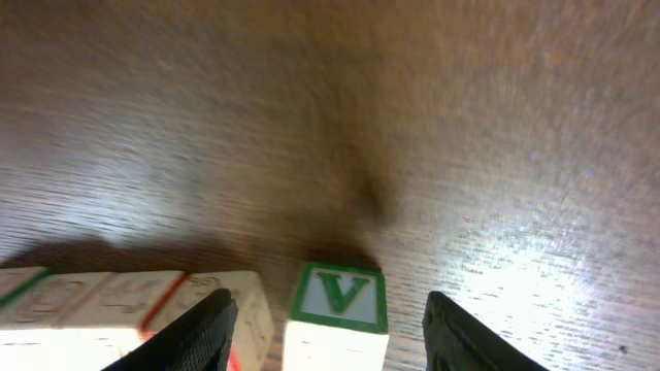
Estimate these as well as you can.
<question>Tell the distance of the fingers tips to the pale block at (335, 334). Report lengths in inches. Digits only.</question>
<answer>0.4</answer>
